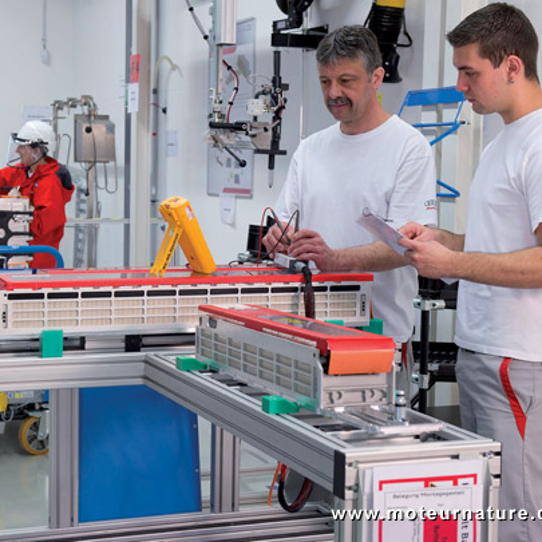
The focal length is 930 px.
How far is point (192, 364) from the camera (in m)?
2.133
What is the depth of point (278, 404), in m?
1.748
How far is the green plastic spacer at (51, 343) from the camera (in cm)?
219.5
